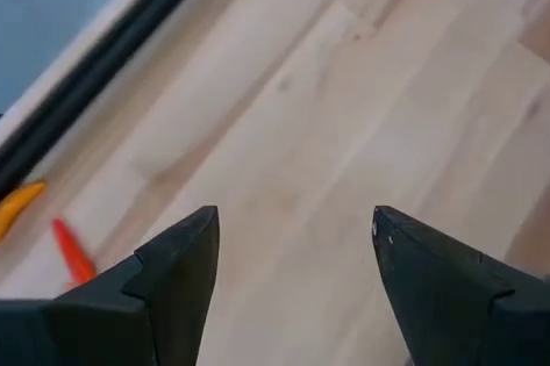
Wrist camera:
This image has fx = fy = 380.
Question: With the gripper not moving, is it right or left that the orange pepper near [8, 215] must go in the image to align with it? Format: JSON
Answer: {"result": "right"}

Question: The gripper should line up with the red pepper near [72, 252]. Does that mean moving down or up in the image? Format: JSON
Answer: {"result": "down"}

Question: With the gripper held still, toward which side of the image should the red pepper near [72, 252] be moved to come in line with it? Format: JSON
Answer: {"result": "right"}

Question: Quick check: if the gripper pushes 8 cm straight ahead, do the fingertips go beyond the orange pepper near [8, 215]? Format: JSON
Answer: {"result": false}

